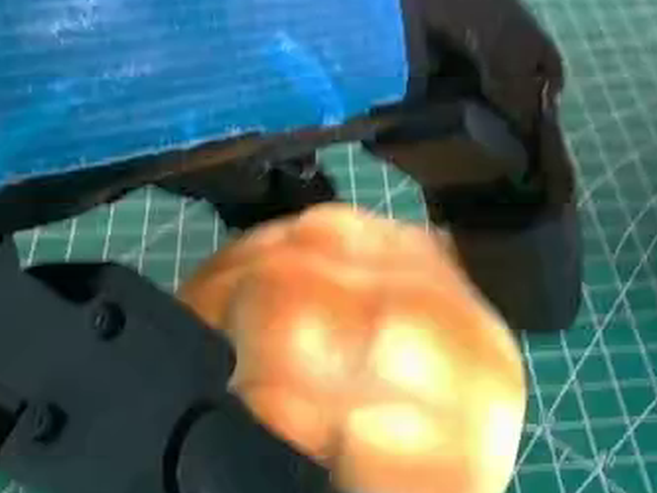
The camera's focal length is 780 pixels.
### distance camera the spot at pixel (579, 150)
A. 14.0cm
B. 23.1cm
B

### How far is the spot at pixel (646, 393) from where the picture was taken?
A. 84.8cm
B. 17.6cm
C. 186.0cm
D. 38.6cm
B

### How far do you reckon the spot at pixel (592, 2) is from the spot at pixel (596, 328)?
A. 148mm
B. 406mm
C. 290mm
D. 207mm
A

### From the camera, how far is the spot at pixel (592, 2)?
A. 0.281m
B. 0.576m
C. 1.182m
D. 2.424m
A

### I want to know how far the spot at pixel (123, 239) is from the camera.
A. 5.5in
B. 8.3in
B

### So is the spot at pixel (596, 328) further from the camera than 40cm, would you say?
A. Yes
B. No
B

